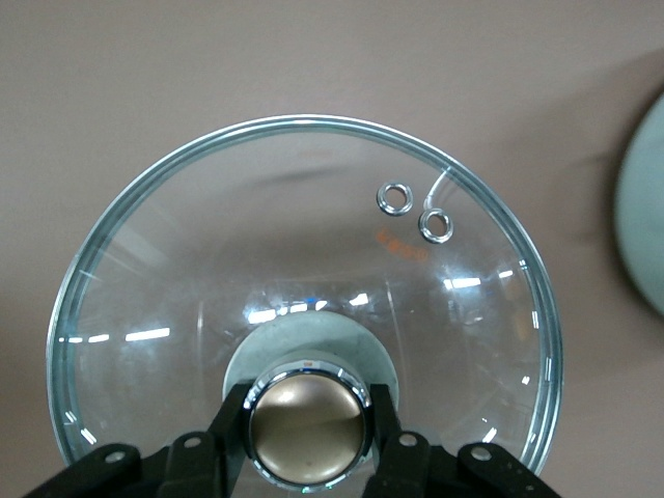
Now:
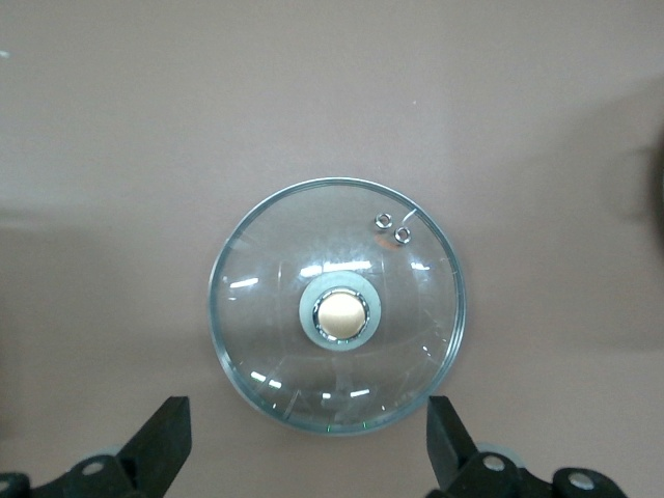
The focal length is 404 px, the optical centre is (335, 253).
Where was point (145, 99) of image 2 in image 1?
out of view
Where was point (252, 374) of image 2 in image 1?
hidden
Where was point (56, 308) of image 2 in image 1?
out of view
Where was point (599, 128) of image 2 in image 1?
[543, 135]
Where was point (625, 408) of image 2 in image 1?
[565, 436]
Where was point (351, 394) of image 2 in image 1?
hidden
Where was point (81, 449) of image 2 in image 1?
out of view
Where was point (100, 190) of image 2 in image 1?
out of view
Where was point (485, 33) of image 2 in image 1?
[401, 24]
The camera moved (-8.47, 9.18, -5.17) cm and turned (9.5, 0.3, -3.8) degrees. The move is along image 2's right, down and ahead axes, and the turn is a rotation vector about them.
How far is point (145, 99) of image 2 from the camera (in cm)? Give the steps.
Same point in image 1: out of view, so can't triangulate
Estimated depth ≈ 36.9 cm
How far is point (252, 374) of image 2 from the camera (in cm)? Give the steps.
Same point in image 1: hidden, so can't triangulate
Estimated depth ≈ 37.5 cm
